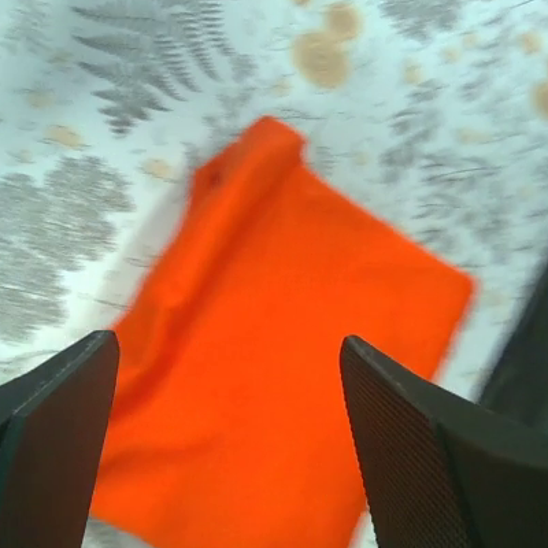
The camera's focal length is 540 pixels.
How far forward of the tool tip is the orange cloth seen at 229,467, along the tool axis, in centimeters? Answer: 1.7
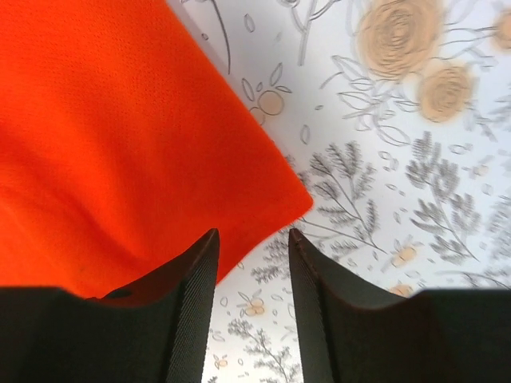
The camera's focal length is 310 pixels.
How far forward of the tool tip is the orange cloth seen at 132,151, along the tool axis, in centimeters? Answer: 3.2
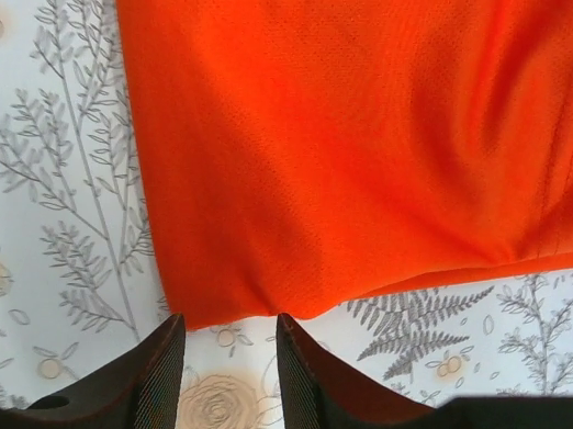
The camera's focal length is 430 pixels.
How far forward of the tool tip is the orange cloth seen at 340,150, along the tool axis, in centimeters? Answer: 5.5
